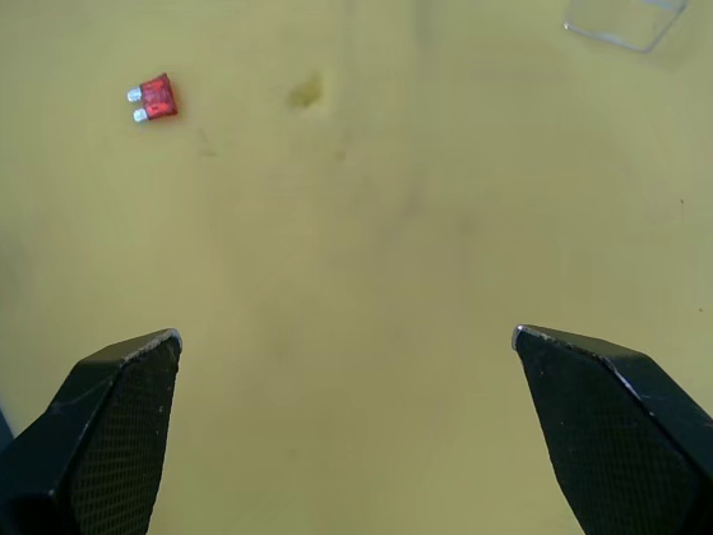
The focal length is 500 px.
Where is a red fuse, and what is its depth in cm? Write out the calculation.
Location: (154, 97)
Edge pixels: (147, 82), (156, 119)
Size in the image = sqrt((156 - 147)^2 + (119 - 82)^2) = 38 px
Real size ≈ 1.6 cm
Distance from the camera = focal length * real size / size in the image = 500 * 1.6 / 38 = 21.1 cm
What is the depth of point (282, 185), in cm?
19.7
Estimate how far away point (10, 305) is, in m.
0.199
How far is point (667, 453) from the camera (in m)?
0.061
